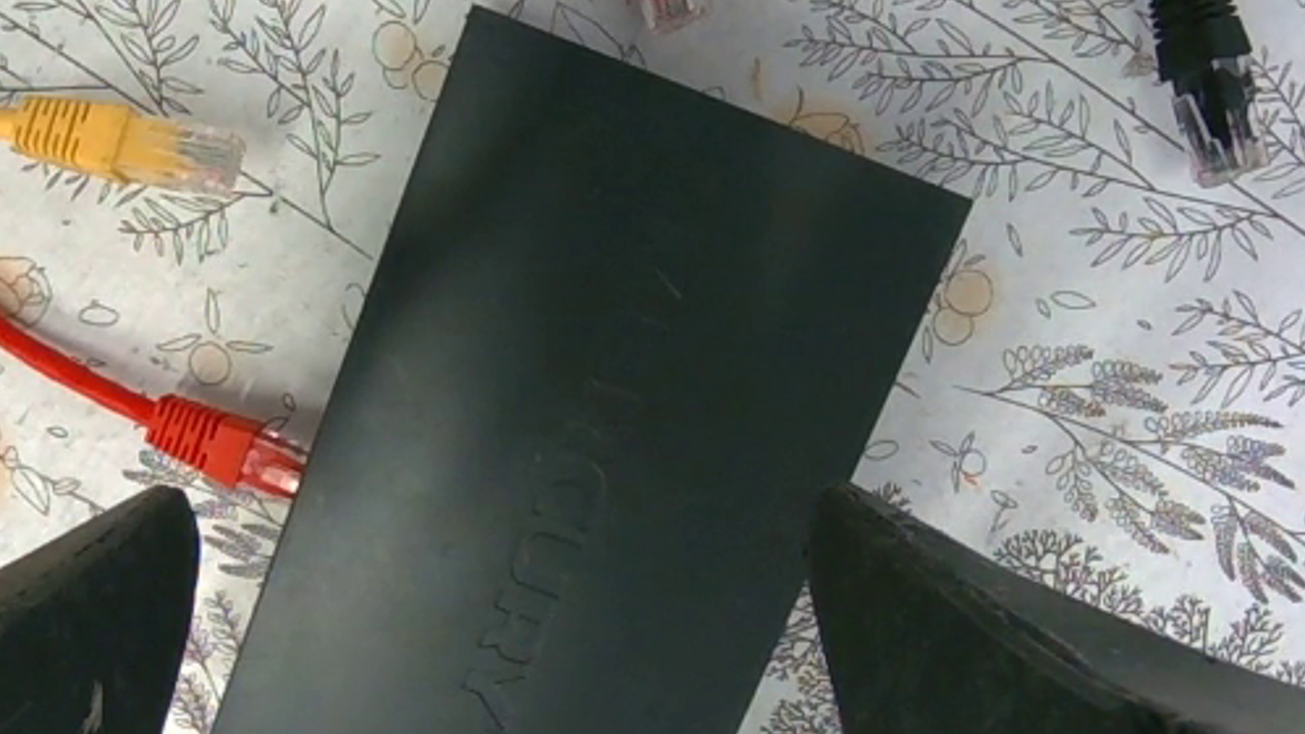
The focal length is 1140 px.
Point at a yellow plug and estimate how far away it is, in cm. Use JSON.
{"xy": [137, 148], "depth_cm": 21.8}
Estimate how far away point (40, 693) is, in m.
0.100
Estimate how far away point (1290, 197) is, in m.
0.231
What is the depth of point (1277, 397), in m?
0.238
